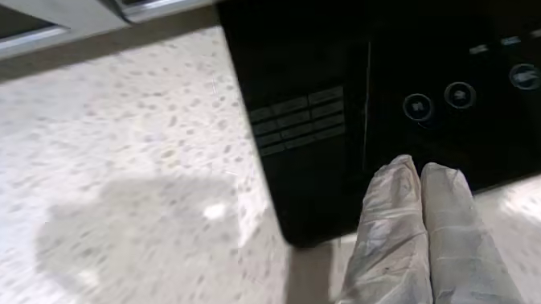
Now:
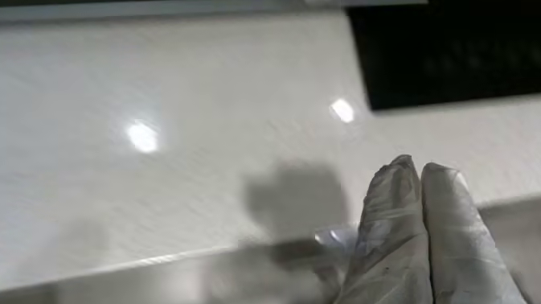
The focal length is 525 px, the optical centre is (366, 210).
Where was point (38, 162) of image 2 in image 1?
out of view
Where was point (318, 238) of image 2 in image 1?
out of view
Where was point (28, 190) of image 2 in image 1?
out of view
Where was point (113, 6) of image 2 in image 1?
out of view
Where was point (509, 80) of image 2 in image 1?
out of view
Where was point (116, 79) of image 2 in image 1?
out of view
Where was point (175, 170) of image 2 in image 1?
out of view
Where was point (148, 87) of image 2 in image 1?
out of view
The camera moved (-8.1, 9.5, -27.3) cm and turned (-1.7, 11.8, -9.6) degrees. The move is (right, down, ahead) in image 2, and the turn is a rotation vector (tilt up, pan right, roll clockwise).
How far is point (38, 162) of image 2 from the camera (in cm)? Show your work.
In image 1: out of view, so can't triangulate
Depth by eye ≈ 39.3 cm
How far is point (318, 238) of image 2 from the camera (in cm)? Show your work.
In image 1: out of view, so can't triangulate
Depth by eye ≈ 44.3 cm
